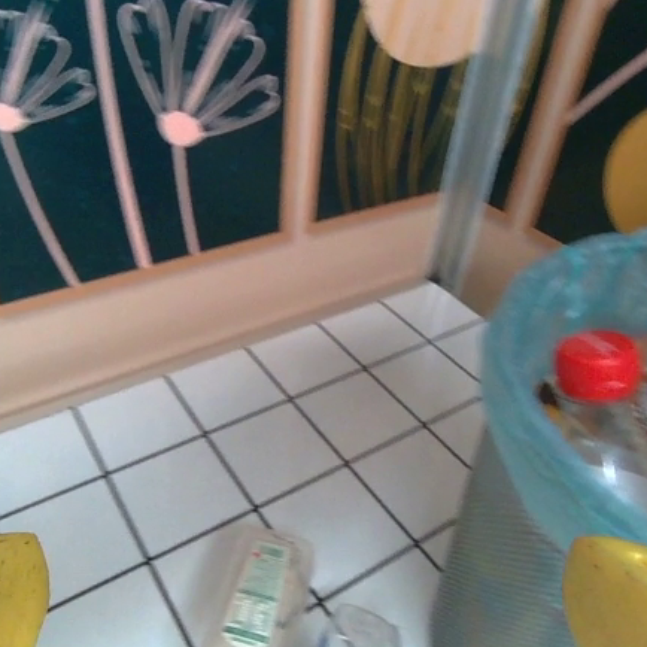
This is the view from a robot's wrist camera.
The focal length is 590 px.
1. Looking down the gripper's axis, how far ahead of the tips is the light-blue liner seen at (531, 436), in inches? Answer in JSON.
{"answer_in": 4.6}
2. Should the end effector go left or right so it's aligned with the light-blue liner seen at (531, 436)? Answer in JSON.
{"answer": "right"}
